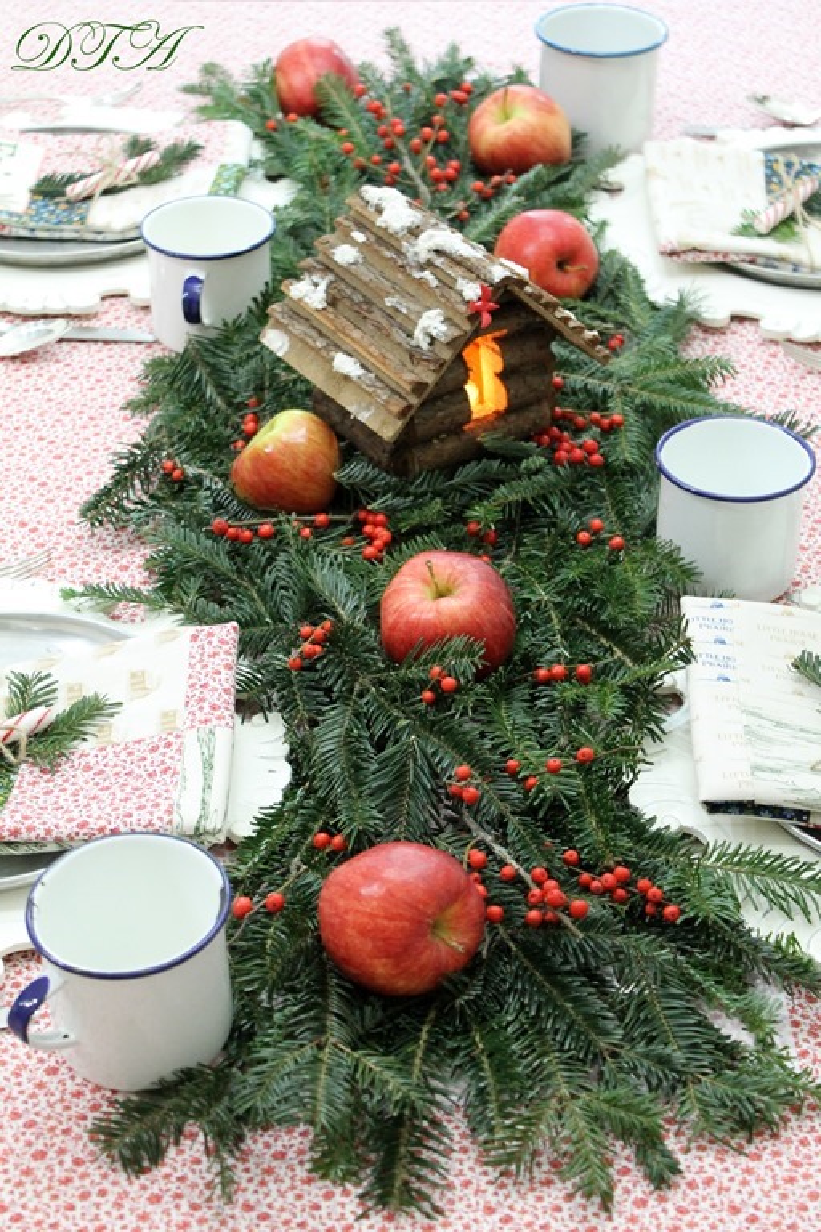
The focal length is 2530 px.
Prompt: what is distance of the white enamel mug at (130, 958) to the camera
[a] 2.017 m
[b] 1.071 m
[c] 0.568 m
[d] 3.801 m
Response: b

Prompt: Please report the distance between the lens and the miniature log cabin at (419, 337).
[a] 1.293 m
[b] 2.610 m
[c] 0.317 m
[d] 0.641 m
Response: a

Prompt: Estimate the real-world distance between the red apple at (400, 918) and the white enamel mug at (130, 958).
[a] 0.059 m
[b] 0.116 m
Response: b

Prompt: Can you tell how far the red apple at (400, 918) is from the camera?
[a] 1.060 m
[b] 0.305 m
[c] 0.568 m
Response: a

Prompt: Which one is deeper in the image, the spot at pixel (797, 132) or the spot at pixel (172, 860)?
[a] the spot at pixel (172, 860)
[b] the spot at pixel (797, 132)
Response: b

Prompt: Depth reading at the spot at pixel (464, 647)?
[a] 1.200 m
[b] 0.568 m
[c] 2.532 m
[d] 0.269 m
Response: a

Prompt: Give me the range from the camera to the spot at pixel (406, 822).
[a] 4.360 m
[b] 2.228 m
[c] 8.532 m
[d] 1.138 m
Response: d

